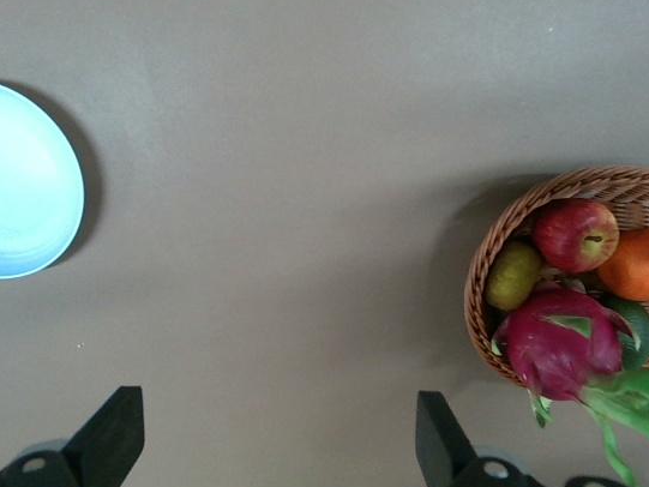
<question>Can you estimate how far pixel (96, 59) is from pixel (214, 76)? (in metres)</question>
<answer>Around 0.114 metres</answer>
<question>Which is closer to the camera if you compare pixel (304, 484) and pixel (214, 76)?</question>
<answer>Pixel (214, 76)</answer>
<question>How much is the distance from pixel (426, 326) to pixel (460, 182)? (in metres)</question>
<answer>Around 0.169 metres</answer>
